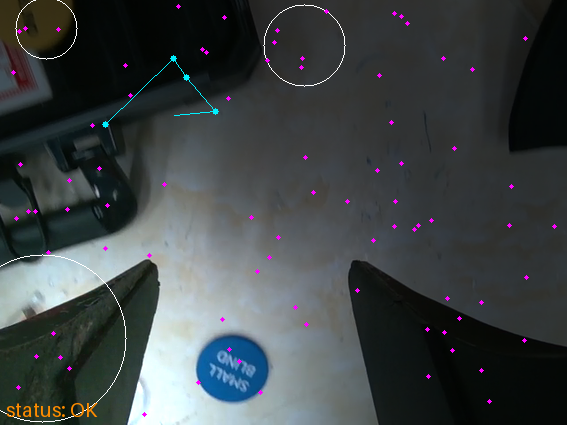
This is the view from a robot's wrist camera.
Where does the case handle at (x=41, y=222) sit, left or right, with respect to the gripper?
left
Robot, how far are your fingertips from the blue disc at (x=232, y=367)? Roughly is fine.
14 cm
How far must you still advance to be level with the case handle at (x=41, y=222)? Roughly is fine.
6 cm
